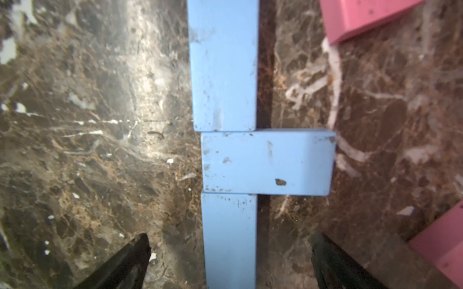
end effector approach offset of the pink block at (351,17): 1 centimeter
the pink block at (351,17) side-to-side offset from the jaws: right by 4 centimeters
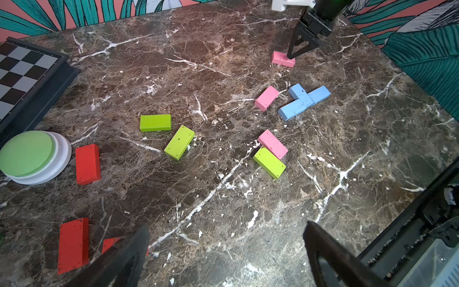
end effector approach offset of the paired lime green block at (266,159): 20 centimeters
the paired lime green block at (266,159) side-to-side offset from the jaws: right by 8 centimeters
